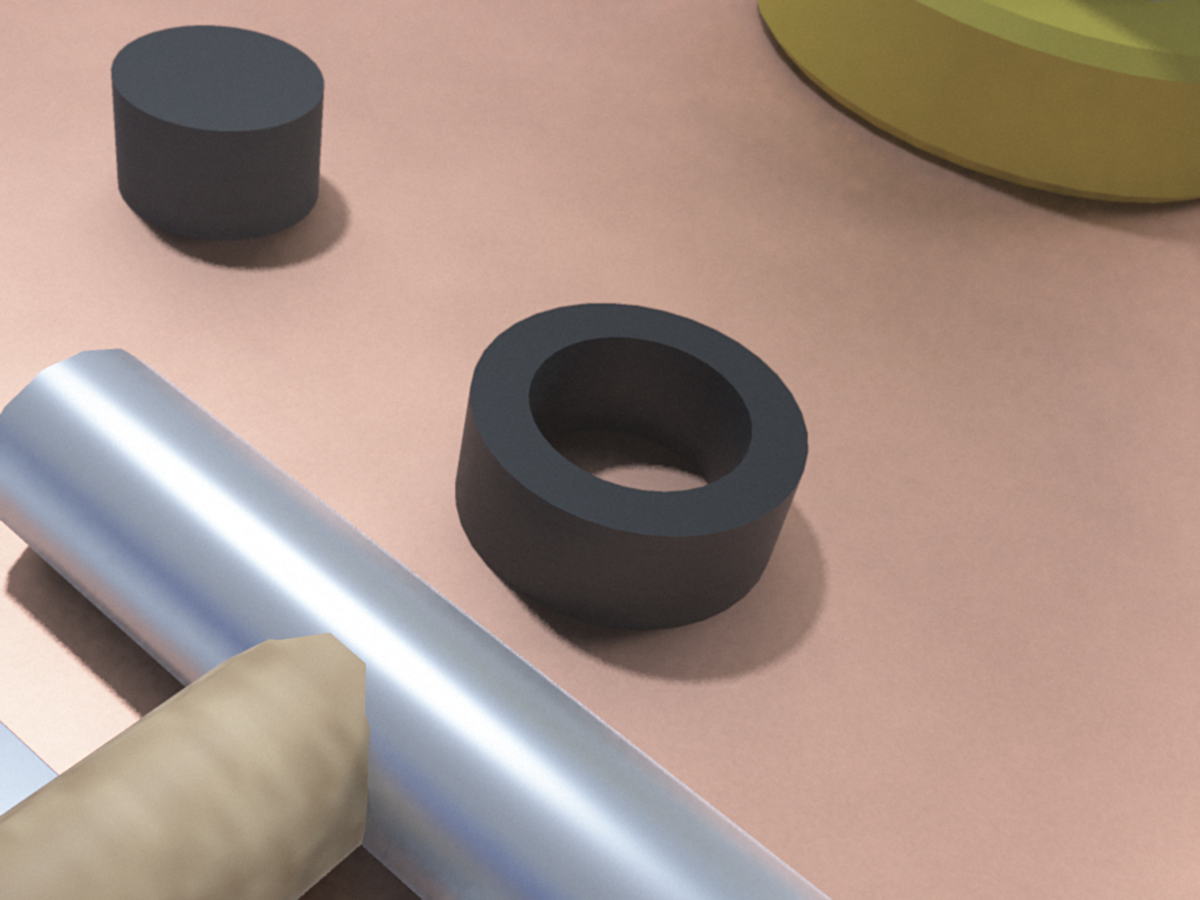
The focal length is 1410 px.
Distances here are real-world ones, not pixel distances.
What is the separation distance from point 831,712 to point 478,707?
6.1 cm

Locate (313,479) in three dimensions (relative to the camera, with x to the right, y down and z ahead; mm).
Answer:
(-41, 4, 202)

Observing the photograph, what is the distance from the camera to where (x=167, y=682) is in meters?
0.17

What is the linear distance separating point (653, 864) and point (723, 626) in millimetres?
63

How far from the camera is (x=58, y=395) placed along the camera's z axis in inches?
6.65

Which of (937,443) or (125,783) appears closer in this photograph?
(125,783)

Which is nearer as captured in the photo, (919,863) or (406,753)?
(406,753)

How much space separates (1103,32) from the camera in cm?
28.3

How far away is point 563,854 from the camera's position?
0.14 metres

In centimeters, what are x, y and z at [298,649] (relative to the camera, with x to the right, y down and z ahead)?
(-3.2, 2.1, 14.9)

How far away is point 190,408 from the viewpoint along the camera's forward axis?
174 mm

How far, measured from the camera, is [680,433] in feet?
0.71

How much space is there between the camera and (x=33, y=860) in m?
0.13

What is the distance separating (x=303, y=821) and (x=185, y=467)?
0.05 m

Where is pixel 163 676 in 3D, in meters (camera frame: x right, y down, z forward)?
(-0.054, 0.028, 0.174)

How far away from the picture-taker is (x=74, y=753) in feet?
0.54

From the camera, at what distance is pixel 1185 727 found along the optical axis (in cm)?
19.8

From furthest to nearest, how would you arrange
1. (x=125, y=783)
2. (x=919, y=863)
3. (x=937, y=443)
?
(x=937, y=443)
(x=919, y=863)
(x=125, y=783)

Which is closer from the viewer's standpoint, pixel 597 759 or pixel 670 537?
pixel 597 759

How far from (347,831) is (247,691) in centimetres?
1.8

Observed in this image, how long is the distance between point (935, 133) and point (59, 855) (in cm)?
23.4

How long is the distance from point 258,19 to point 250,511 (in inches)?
6.69

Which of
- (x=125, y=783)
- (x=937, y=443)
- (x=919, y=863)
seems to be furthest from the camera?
(x=937, y=443)
